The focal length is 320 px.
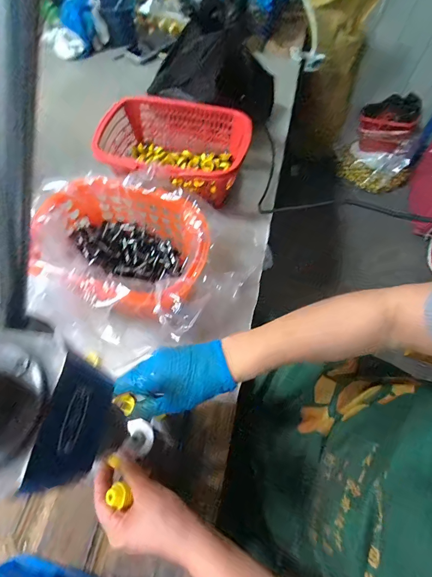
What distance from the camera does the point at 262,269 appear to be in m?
0.58

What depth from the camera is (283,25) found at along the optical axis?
0.95 m

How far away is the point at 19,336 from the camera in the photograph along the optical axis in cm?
15.3

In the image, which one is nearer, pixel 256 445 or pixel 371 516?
pixel 371 516

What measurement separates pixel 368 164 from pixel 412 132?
187 millimetres

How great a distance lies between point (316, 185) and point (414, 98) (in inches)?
18.44

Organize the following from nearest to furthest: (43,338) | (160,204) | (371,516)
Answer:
(43,338) < (371,516) < (160,204)

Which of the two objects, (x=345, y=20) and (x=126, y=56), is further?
(x=345, y=20)

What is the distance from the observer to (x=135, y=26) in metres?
1.00

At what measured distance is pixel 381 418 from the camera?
15.78 inches

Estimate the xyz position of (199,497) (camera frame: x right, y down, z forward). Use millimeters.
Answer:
(-22, 280, 425)

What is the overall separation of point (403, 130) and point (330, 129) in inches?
11.37

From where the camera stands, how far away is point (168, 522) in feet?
1.04

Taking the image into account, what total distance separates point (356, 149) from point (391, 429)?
1.31 meters

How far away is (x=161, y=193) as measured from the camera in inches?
19.24

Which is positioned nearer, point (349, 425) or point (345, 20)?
point (349, 425)

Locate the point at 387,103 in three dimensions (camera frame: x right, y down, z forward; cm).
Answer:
(68.7, -74.1, 127.2)

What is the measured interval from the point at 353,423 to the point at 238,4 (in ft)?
3.84

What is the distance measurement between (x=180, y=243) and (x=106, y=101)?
0.78m

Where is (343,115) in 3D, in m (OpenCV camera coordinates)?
(0.506, -0.683, 1.253)

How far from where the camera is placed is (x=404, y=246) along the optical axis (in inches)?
55.71

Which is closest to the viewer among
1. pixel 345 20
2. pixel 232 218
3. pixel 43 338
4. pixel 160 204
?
pixel 43 338

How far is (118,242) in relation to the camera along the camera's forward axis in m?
0.55
